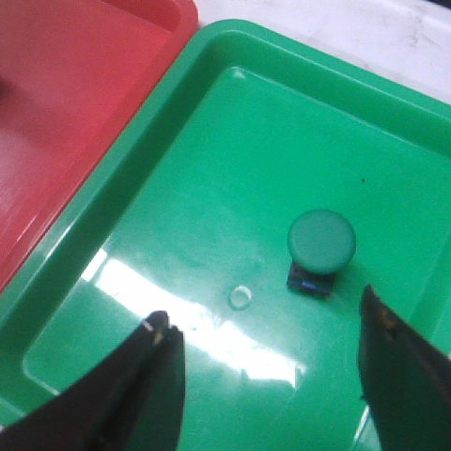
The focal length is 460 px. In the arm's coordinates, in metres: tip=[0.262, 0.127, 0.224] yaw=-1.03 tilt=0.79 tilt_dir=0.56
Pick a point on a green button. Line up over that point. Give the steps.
Green button: pixel (321, 240)
Where the gripper would land: (278, 392)
Gap right in the image ≈ 0.026 m
Gap up in the image ≈ 0.073 m
Image right, in the arm's axes = (cos(yaw), sin(yaw)) = (cos(-1.03), sin(-1.03)) = (0.515, -0.857)
Image up, in the arm's axes = (-sin(yaw), cos(yaw)) = (0.857, 0.515)
Move = gap right × image right + gap up × image up = 0.026 × (0.515, -0.857) + 0.073 × (0.857, 0.515) = (0.076, 0.015) m
Target = tip + move = (0.262, 0.127) + (0.076, 0.015) = (0.338, 0.142) m
Length of the move = √(0.076² + 0.015²) = 0.077 m
Lined up already (within 0.02 m)? 0.077 ≥ 0.02, so no
